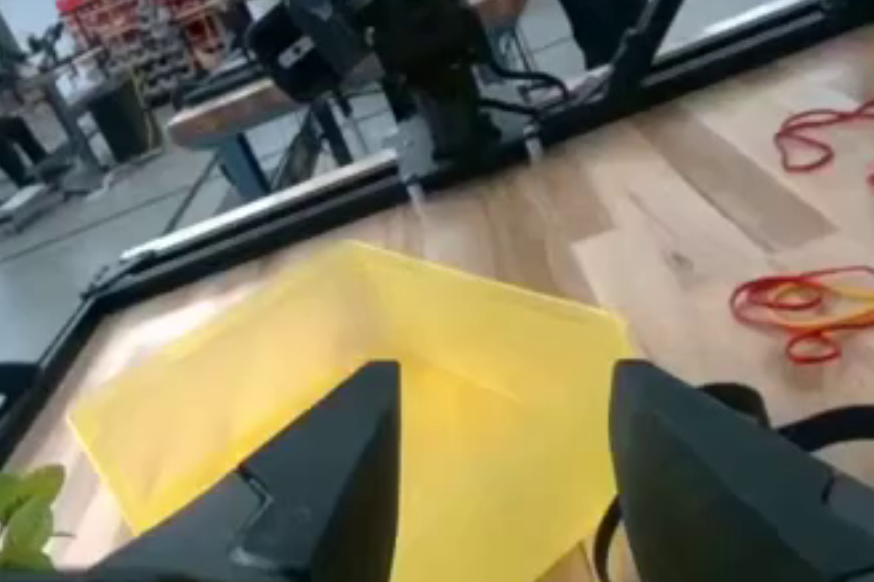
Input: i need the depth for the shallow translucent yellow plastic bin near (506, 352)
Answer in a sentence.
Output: The distance between the lens and the shallow translucent yellow plastic bin is 41.1 centimetres.
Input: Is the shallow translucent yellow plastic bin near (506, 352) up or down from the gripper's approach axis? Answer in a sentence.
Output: To aim directly at the shallow translucent yellow plastic bin near (506, 352), the end effector must shift, in its own frame, down.
